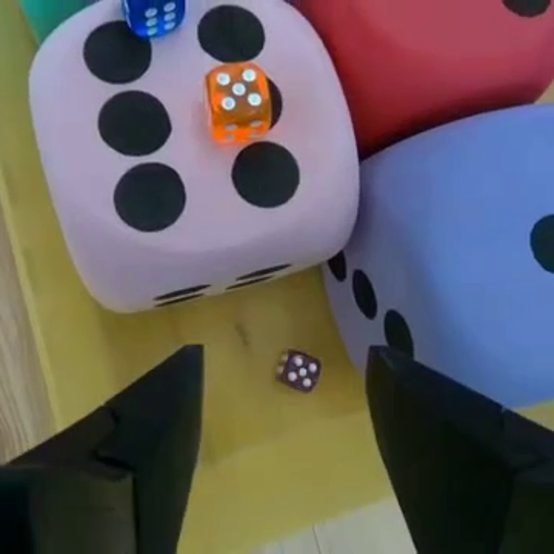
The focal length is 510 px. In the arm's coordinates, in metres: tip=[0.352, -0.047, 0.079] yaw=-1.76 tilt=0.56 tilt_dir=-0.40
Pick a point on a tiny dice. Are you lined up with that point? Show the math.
Tiny dice: pixel (297, 370)
Where the gripper would land: (240, 370)
Gap right in the picture ≈ 0.022 m
Gap up in the picture ≈ 0.000 m
Picture right, in the arm's axes = (cos(yaw), sin(yaw)) = (cos(-1.76), sin(-1.76)) = (-0.188, -0.982)
Picture up, in the arm's axes = (-sin(yaw), cos(yaw)) = (0.982, -0.188)
Move = gap right × picture right + gap up × picture up = 0.022 × (-0.188, -0.982) + 0.000 × (0.982, -0.188) = (-0.004, -0.022) m
Goal = tip + move = (0.352, -0.047) + (-0.004, -0.022) = (0.348, -0.069) m
Distance to move = √((-0.004)² + (-0.022)²) = 0.022 m
Lined up (within 0.02 m)? 0.022 ≥ 0.02, so no
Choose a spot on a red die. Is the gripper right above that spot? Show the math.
Red die: pixel (442, 60)
Where the gripper would land: (240, 370)
Gap right in the picture ≈ 0.045 m
Gap up in the picture ≈ 0.083 m
Picture right, in the arm's axes = (cos(yaw), sin(yaw)) = (cos(-1.76), sin(-1.76)) = (-0.188, -0.982)
Picture up, in the arm's axes = (-sin(yaw), cos(yaw)) = (0.982, -0.188)
Move = gap right × picture right + gap up × picture up = 0.045 × (-0.188, -0.982) + 0.083 × (0.982, -0.188) = (0.073, -0.060) m
Goal = tip + move = (0.352, -0.047) + (0.073, -0.060) = (0.425, -0.107) m
Distance to move = √(0.073² + (-0.060)²) = 0.094 m
Lined up (within 0.02 m)? 0.094 ≥ 0.02, so no
